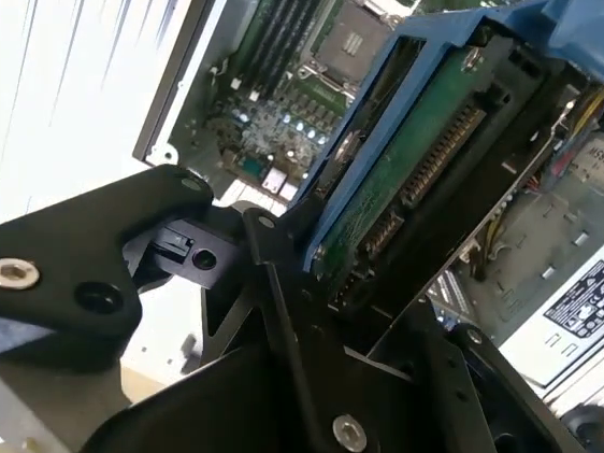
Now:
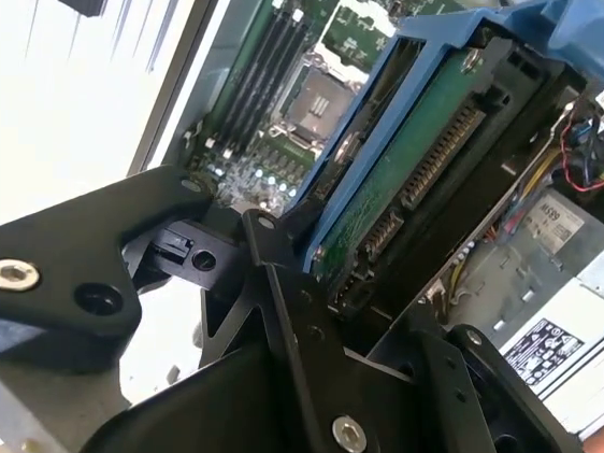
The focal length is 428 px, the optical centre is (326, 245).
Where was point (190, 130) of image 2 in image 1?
[216, 67]
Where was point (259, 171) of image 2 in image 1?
[287, 117]
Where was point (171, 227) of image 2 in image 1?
on the gripper
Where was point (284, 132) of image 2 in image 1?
[314, 73]
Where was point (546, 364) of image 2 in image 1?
[600, 313]
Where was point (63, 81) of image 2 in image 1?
[78, 21]
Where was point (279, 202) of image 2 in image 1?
[307, 152]
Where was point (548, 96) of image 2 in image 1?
on the gripper
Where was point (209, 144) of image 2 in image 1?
[234, 85]
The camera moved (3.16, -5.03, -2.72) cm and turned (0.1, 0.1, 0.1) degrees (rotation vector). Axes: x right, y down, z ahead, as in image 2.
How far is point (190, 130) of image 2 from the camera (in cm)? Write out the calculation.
Match in image 1: (216, 67)
Lens distortion: small
With the camera's turn undone = (216, 67) rotated by (-0.1, -0.1, -0.1) degrees = (215, 68)
Parallax in y = 68 - 130 = -62 px
Pixels from centre = 68 - 245 = -177 px
Depth = (focal length * move down - pixels from centre * move ahead) / parallax = (428 * (-5.03) - (-177) * (-2.72)) / (-62) = (-2152.84 - 481.44) / (-62) = -2634.28 / (-62) = 42.5 cm
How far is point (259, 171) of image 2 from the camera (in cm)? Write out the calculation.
Match in image 1: (287, 117)
Lens distortion: small
With the camera's turn undone = (287, 117) rotated by (-0.1, -0.1, -0.1) degrees = (286, 118)
Parallax in y = 118 - 171 = -53 px
Pixels from centre = 118 - 245 = -127 px
Depth = (focal length * move down - pixels from centre * move ahead) / parallax = (428 * (-5.03) - (-127) * (-2.72)) / (-53) = (-2152.84 - 345.44) / (-53) = -2498.28 / (-53) = 47.1 cm
